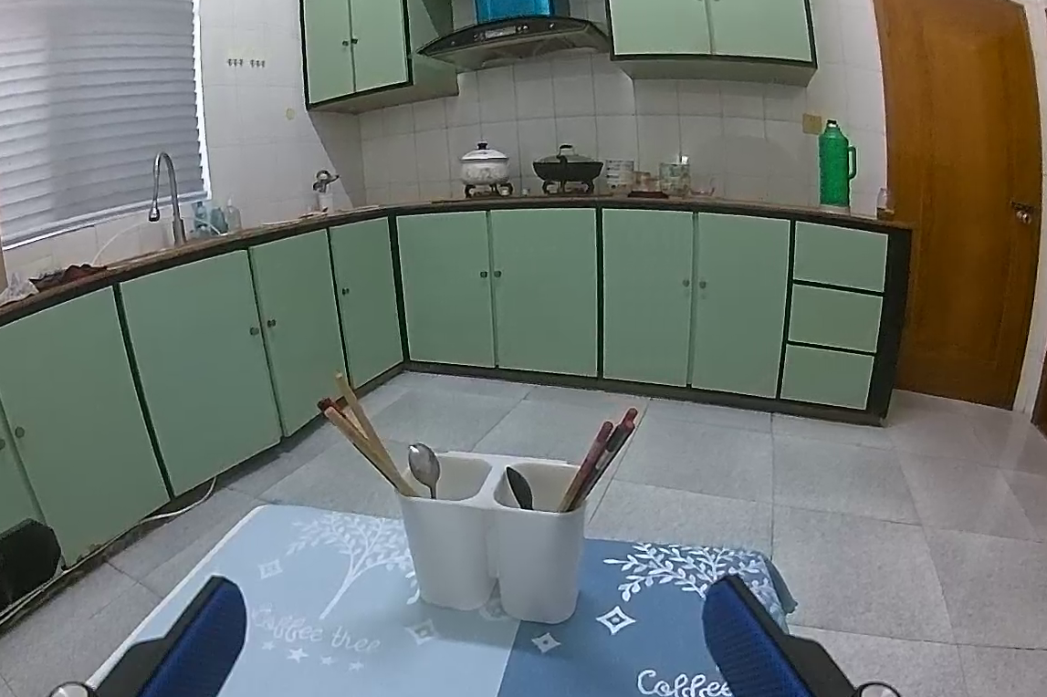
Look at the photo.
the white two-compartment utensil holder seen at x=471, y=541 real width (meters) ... 0.14
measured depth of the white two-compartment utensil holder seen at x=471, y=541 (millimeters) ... 446
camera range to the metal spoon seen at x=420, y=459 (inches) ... 19
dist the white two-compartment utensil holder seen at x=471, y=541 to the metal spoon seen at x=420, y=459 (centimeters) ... 9
